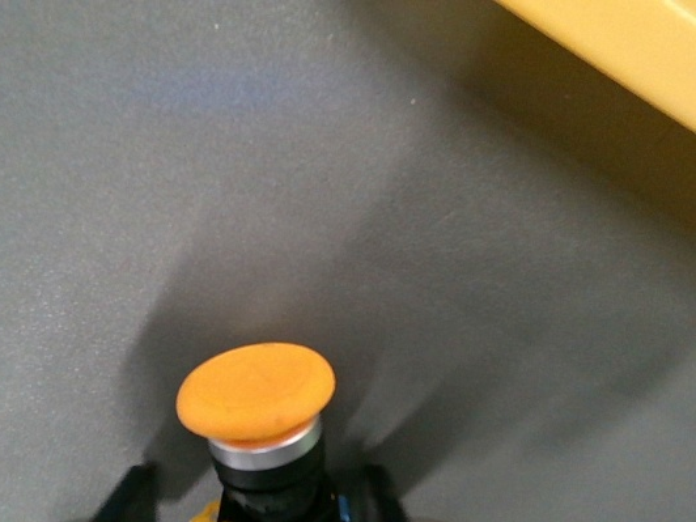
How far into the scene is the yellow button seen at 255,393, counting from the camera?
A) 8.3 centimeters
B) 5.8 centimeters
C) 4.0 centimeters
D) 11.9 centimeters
D
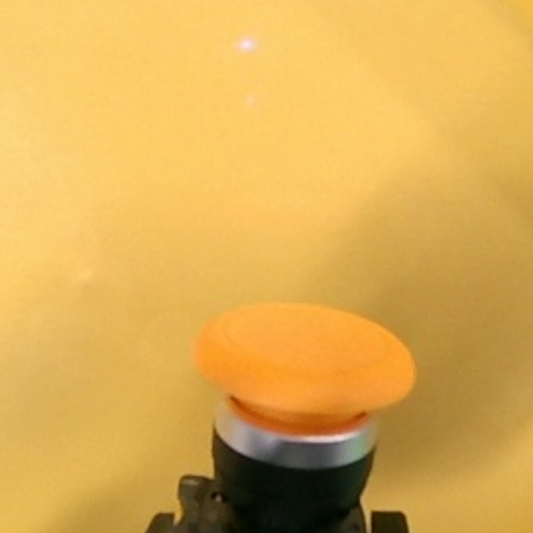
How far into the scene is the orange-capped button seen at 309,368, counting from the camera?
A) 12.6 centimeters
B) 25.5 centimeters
A
